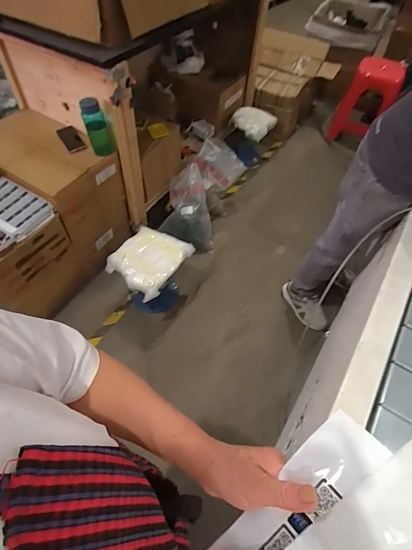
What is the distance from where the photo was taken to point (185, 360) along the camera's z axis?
1.518 metres

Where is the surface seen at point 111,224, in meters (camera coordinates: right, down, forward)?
(-0.479, -0.258, 1.627)

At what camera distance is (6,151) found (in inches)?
49.73

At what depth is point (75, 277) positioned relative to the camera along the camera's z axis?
5.036 ft

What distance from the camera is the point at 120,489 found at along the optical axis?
9.84 inches

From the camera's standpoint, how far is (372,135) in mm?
950

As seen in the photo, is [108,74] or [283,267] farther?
[283,267]

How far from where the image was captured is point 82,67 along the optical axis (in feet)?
3.677

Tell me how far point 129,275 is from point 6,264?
1.431 ft

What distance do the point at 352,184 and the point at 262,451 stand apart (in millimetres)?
965

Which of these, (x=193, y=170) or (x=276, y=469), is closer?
(x=276, y=469)

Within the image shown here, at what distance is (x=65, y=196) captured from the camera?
1.196 m

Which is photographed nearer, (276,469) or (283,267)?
(276,469)

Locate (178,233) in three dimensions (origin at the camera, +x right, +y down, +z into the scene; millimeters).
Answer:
(-146, -217, 1683)

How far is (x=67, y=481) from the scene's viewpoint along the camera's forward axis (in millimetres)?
211

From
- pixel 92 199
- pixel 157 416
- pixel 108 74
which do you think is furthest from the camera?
pixel 92 199

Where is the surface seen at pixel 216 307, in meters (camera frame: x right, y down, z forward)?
(0.054, 0.163, 1.622)

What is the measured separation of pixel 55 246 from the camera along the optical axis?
1277mm

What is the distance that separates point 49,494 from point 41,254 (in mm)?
1197

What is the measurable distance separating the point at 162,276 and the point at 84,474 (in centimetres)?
106.8

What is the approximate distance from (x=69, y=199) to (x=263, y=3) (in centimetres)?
184.8

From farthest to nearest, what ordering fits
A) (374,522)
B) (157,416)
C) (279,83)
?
(279,83)
(157,416)
(374,522)

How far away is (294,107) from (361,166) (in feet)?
5.686
